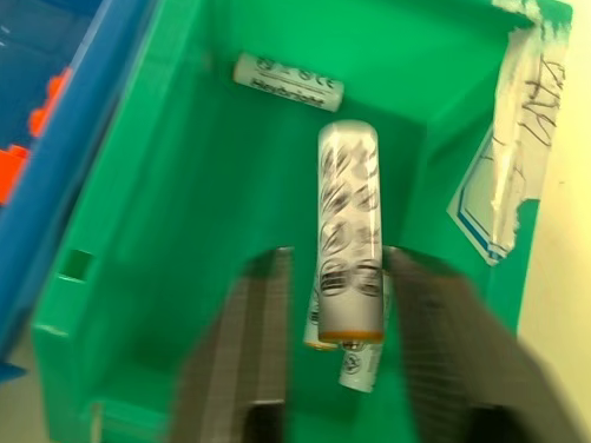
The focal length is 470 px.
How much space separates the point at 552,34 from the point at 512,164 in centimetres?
4.9

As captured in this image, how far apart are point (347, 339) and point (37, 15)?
0.683 feet

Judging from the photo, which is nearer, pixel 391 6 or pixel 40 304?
pixel 40 304

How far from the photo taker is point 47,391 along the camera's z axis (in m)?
0.122

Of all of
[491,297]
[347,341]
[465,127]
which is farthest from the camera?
[465,127]

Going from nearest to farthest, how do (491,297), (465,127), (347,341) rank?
1. (347,341)
2. (491,297)
3. (465,127)

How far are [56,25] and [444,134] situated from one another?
183mm

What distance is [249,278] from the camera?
90 mm

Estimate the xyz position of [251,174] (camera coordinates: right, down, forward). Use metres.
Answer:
(-0.020, -0.021, 0.209)

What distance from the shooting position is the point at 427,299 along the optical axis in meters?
0.074

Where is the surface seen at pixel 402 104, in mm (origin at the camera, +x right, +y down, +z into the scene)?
(49, -54, 217)

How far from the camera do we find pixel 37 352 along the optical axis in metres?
0.110

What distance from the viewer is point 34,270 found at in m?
0.130

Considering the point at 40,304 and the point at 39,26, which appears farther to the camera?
the point at 39,26

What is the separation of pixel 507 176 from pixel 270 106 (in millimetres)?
115

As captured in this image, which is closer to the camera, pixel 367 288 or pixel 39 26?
pixel 367 288

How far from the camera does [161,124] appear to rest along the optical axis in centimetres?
13.0

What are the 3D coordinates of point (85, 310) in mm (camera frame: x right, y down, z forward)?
(-51, 21, 109)

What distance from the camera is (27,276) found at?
12.7cm

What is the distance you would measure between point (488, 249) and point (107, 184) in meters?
0.108

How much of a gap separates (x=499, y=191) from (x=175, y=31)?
0.107 metres

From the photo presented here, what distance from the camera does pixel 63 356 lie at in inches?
4.34

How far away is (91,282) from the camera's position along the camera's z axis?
0.110 metres
